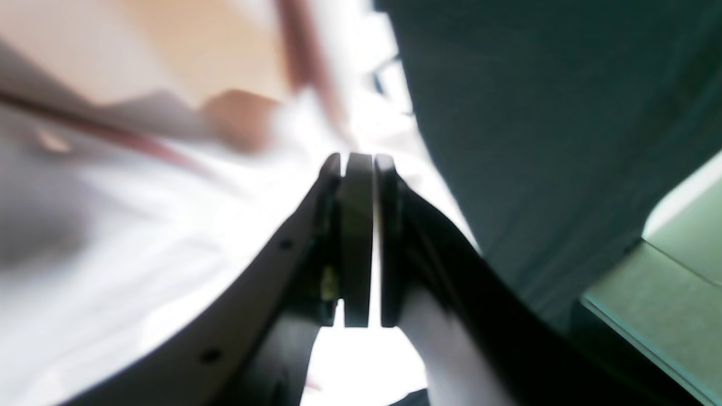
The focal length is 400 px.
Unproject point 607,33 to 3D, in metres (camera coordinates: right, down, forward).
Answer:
(0.139, -0.095, 0.225)

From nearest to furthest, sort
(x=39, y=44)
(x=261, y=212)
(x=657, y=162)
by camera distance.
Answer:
1. (x=39, y=44)
2. (x=261, y=212)
3. (x=657, y=162)

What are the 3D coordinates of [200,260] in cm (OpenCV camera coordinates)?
(-6.0, 2.2, 15.1)

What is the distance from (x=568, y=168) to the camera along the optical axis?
287 millimetres

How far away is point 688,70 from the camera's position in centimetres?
29.7

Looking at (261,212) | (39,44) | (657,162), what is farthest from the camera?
(657,162)

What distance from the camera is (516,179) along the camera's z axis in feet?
0.847

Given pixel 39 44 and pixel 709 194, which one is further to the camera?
pixel 709 194

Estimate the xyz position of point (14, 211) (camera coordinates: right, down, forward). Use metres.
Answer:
(-0.103, 0.002, 0.119)

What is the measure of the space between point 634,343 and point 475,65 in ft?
1.309

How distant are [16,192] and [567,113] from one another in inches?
10.54

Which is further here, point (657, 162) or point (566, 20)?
point (657, 162)

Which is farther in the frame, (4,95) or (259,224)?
(259,224)

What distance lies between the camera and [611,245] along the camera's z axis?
42.6 centimetres

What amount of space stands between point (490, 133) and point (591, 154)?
0.123 m

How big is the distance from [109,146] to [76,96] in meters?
0.016

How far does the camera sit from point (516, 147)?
0.786ft

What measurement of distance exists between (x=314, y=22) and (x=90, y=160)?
83 mm

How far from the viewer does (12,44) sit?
0.328 feet

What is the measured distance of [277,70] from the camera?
13.7 cm

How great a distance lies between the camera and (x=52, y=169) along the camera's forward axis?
0.389ft

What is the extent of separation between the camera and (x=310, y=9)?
132 millimetres

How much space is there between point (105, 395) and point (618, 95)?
1.035 ft
